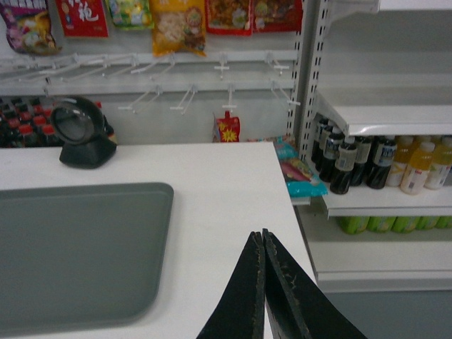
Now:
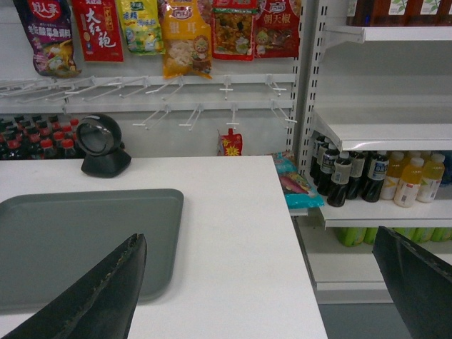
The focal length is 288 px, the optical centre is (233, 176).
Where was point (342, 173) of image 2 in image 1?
[347, 159]
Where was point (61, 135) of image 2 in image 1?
[41, 120]
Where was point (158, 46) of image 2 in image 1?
[145, 19]
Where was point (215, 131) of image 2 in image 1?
[210, 114]
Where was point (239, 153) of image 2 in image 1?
[237, 138]
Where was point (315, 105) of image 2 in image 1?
[319, 85]
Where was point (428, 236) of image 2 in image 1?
[433, 223]
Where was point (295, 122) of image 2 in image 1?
[297, 104]
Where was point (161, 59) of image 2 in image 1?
[149, 34]
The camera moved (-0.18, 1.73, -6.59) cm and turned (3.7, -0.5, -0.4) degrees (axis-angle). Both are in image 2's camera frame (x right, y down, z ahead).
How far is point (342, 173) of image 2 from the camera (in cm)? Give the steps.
Same point in image 1: (347, 159)
Lens distortion: small
With the camera's turn undone = (347, 159) rotated by (-3.7, 0.5, 0.4) degrees = (350, 178)
Shift in x = 350 - 342 = 8 px, too small to triangulate
Depth by eye ≈ 97.3 cm
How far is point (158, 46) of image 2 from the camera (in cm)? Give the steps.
Same point in image 1: (145, 19)
Lens distortion: small
With the camera's turn undone = (145, 19) rotated by (-3.7, 0.5, 0.4) degrees = (152, 42)
Shift in x = 152 - 158 = -6 px, too small to triangulate
Depth by eye ≈ 95.3 cm
